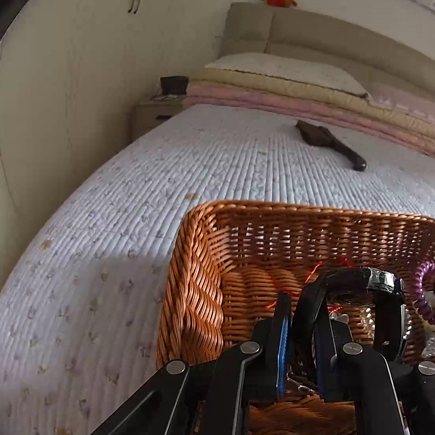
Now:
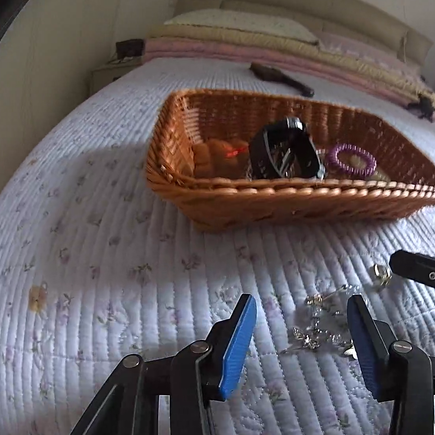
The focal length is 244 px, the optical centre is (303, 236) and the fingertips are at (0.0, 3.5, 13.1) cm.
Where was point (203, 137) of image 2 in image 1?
[236, 262]
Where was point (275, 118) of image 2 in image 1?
[325, 240]
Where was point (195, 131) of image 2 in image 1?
[225, 255]
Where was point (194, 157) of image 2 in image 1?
[223, 301]
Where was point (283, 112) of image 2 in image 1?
[335, 230]
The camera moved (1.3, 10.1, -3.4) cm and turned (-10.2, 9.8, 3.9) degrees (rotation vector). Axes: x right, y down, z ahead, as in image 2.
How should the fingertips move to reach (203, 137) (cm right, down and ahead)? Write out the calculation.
Same point in image 1: (236, 262)
Lens distortion: too large to triangulate
Depth by eye ≈ 23.8 cm
Right of the camera ≈ -11.1 cm
Down from the camera ≈ -11.0 cm
From the fingertips = (right, down, depth) - fingertips = (-11.1, -11.0, 23.8) - (0.0, 3.5, 13.1) = (-11.1, -14.5, 10.7) cm
Is that point where the fingertips would close? no
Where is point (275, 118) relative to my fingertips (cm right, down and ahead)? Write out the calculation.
Same point in image 1: (325, 240)
Lens distortion: too large to triangulate
Depth by eye ≈ 26.2 cm
Right of the camera ≈ -3.3 cm
Down from the camera ≈ -14.0 cm
From the fingertips = (right, down, depth) - fingertips = (-3.3, -14.0, 26.2) - (0.0, 3.5, 13.1) = (-3.3, -17.5, 13.1) cm
Is that point where the fingertips would close? no
